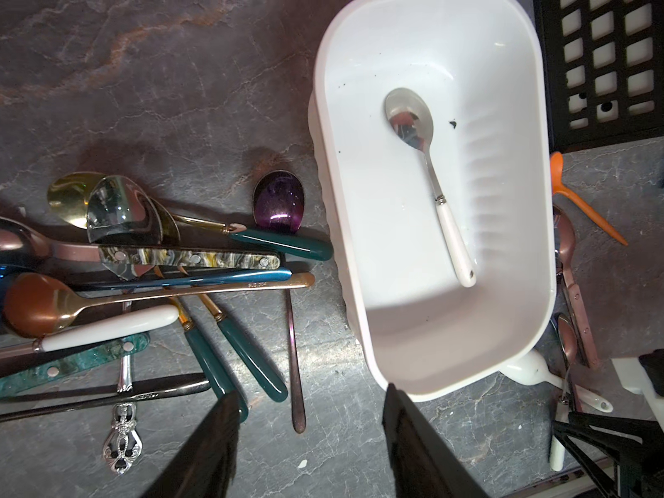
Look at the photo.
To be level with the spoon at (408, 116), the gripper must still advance 18.8 cm.
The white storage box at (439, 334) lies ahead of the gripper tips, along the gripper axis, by 13.3 cm.
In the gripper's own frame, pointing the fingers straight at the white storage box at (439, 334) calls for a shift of 11.6 cm right and 9.5 cm down.
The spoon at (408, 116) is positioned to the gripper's right.
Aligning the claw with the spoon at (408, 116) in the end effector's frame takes 7.8 cm right and 7.4 cm up.
